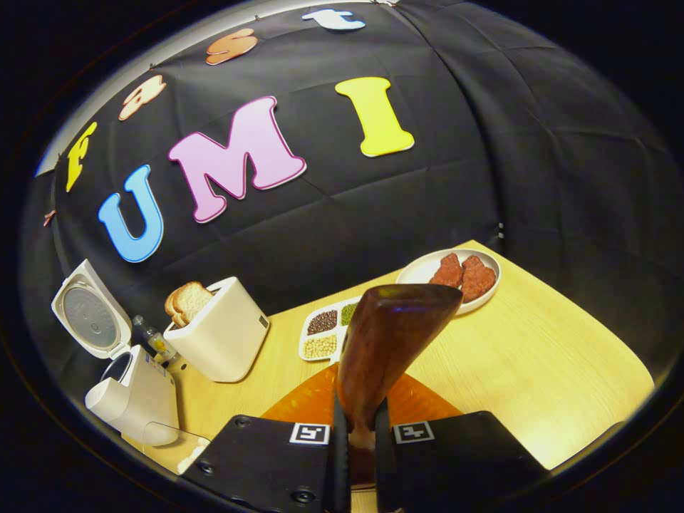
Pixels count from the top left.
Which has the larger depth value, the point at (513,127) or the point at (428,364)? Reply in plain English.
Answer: The point at (513,127), I'd say.
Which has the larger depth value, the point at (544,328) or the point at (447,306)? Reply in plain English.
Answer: The point at (544,328), I'd say.
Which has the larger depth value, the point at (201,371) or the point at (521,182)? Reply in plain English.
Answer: The point at (521,182), I'd say.
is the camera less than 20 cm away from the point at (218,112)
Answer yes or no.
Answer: no
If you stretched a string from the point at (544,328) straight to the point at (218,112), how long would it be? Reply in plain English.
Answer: Best guess: 89.9 cm.
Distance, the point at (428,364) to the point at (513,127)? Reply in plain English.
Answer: 74.1 cm or so.
